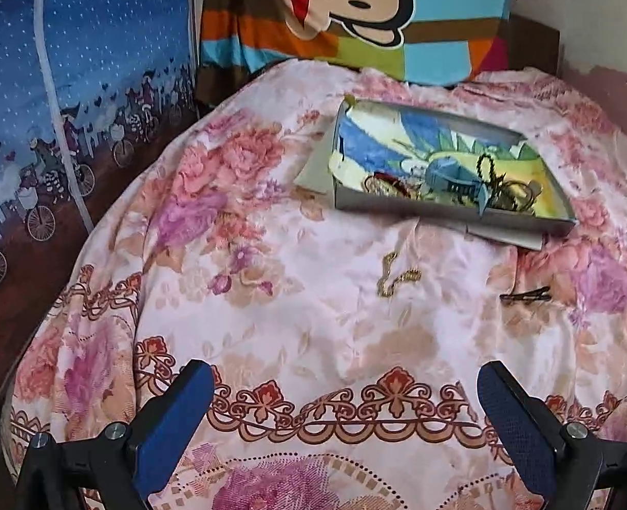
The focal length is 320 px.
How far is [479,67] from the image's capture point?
1078 millimetres

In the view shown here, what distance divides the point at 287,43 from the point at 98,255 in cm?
124.1

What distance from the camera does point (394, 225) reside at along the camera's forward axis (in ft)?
1.146

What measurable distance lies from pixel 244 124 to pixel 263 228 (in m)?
0.285

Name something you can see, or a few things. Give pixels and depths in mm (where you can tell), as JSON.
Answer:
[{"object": "gold chain", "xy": [394, 279]}, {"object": "shallow grey tray", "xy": [405, 211], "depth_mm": 358}, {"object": "striped monkey blanket", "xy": [357, 3], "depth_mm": 1150}, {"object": "black hair clip", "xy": [526, 296], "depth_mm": 272}, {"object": "folded paper", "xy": [506, 235], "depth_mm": 350}, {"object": "blue patterned curtain", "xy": [54, 70]}]

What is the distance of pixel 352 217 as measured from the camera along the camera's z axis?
1.191 feet

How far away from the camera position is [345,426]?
0.168 m

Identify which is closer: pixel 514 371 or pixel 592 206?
pixel 514 371

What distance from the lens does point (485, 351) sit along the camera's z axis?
219 mm

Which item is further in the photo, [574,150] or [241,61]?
[241,61]

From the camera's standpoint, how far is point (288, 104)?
0.541 meters

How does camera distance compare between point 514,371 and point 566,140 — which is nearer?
point 514,371

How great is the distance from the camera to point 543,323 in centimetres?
22.4

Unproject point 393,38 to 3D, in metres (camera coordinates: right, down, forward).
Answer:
(0.331, -0.989, 1.154)

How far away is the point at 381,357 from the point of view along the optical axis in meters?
0.221

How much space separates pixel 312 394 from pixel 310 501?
86mm

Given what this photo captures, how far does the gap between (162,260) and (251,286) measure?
0.325 ft

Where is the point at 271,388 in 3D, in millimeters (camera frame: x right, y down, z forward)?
(-33, 97, 217)
